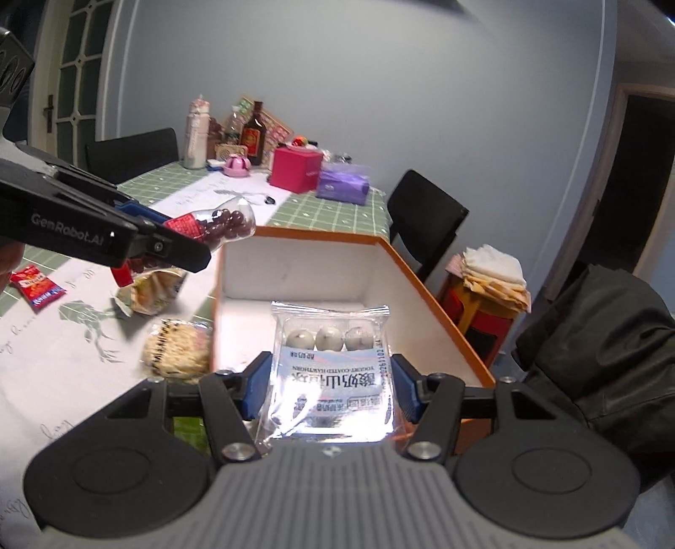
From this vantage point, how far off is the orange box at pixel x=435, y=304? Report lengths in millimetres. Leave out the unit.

308

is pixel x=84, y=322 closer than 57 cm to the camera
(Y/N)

Y.

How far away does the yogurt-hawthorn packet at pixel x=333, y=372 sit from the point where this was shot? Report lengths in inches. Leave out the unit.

5.0

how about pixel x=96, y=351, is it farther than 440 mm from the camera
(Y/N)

N.

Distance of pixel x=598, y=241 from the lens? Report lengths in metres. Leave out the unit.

2.103

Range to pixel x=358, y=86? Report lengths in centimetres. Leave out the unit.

98.2

